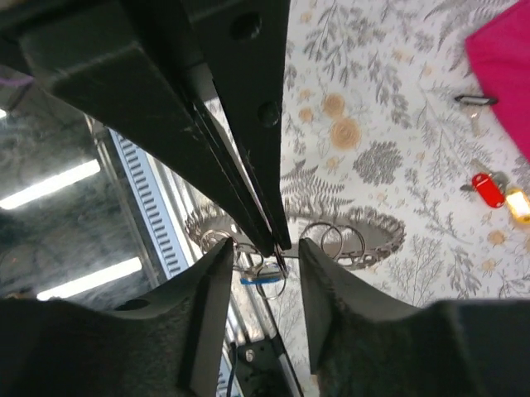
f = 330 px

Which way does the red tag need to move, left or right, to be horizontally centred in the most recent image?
Left

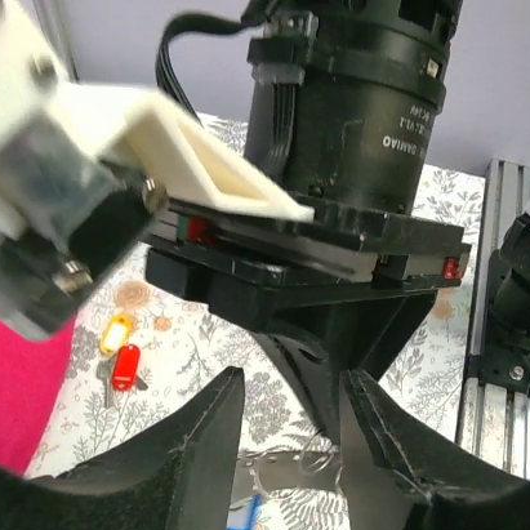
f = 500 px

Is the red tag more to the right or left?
Left

